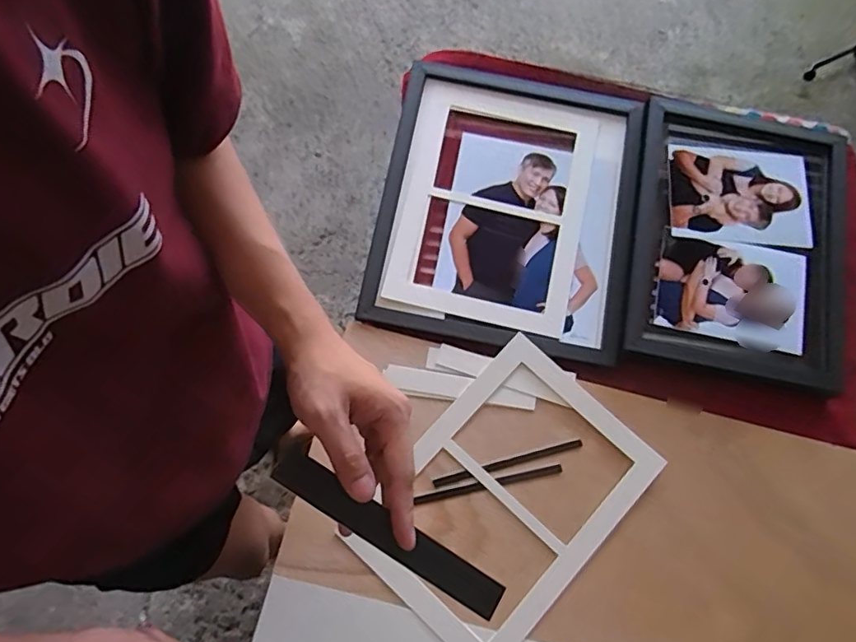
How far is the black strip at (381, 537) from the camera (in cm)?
37.1
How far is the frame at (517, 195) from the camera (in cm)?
70.9
